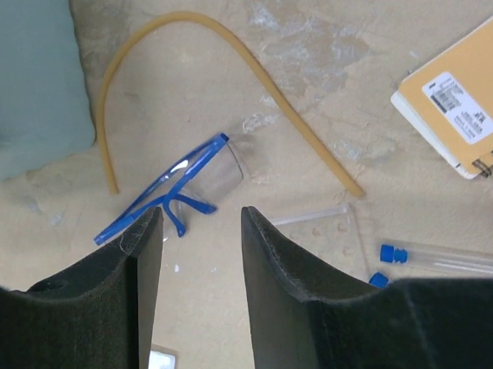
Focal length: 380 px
Along the gripper's pointing direction, the yellow notebook seen at (x=481, y=100) lies ahead of the fingertips by 4 in.
Relative to the gripper, the yellow notebook seen at (x=481, y=100) is on the right.
